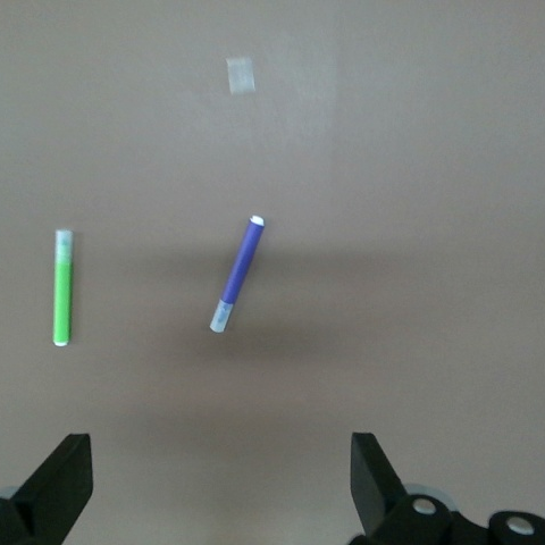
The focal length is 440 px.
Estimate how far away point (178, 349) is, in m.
0.496
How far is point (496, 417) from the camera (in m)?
0.493
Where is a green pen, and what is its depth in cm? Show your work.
Location: (63, 237)
Endpoints: (61, 345), (64, 230)
Size in pixels = √((64 − 61)² + (345 − 230)²) = 115 px
True size ≈ 13.2 cm
Depth = focal length × true size / size in pixels = 440 × 13.2 / 115 = 50.5 cm
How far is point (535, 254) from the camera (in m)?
0.449
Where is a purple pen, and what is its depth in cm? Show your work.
Location: (252, 233)
Endpoints: (215, 332), (259, 217)
Size in pixels = √((259 − 215)² + (332 − 217)²) = 123 px
True size ≈ 13.4 cm
Depth = focal length × true size / size in pixels = 440 × 13.4 / 123 = 47.9 cm
